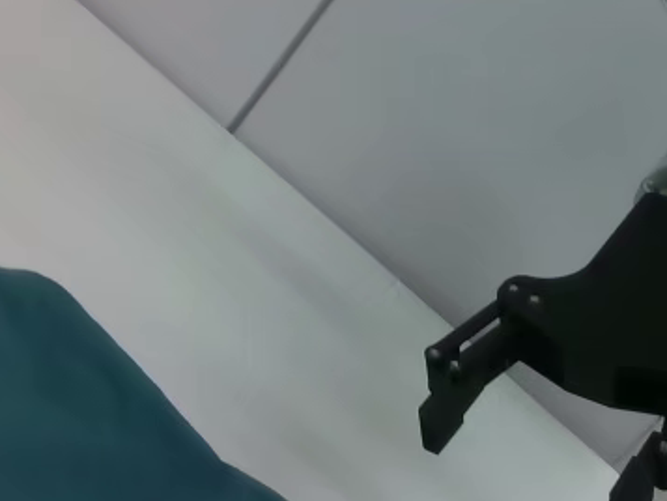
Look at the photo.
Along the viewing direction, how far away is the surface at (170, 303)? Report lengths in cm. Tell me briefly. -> Measured from the camera, the surface at (170, 303) is 56 centimeters away.
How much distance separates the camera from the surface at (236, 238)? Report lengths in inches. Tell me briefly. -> The distance between the lens and the surface at (236, 238) is 27 inches.
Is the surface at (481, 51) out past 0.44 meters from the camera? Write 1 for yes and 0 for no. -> 1
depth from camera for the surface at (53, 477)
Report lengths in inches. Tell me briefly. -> The surface at (53, 477) has a depth from the camera of 16 inches.
